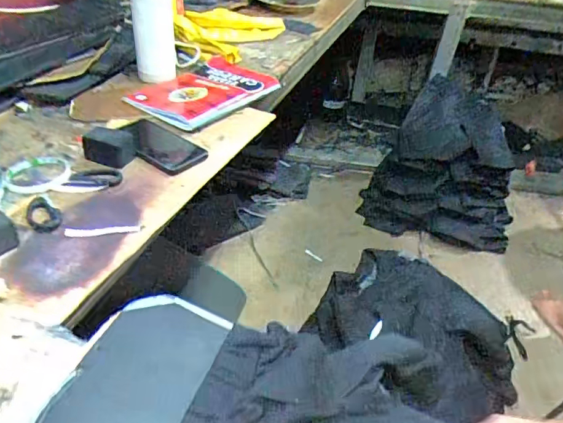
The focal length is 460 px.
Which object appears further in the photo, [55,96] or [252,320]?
[252,320]

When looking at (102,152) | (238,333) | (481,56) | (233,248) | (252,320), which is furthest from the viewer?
(481,56)

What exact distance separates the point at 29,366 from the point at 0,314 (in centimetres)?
7.3

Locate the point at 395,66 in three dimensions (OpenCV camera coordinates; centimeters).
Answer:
(54.1, -68.7, 219.5)

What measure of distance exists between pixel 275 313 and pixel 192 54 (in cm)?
85.0

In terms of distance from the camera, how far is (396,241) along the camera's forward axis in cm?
179.5

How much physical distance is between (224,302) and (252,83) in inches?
31.77

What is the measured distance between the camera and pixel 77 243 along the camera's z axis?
556 millimetres

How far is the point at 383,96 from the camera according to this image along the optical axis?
7.933 feet

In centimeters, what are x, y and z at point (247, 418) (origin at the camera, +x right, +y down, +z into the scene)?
(-2.8, 16.8, 37.6)

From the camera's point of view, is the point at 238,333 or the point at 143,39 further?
the point at 143,39

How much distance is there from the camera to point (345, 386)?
0.41 meters

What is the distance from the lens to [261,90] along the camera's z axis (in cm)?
87.0

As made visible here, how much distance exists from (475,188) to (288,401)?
1565mm

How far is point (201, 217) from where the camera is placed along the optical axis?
1659 millimetres

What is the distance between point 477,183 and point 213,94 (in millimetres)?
1271

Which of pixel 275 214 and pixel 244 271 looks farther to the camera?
pixel 275 214

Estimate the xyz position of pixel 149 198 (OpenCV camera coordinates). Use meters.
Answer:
(-0.180, -0.017, 0.631)

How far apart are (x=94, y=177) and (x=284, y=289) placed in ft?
3.28

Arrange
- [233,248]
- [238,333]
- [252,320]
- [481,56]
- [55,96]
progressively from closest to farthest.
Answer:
[238,333] → [55,96] → [252,320] → [233,248] → [481,56]

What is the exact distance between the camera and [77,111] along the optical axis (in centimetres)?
81.8

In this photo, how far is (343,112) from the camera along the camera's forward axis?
2.33m

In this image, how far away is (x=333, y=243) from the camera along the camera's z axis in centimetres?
175.0
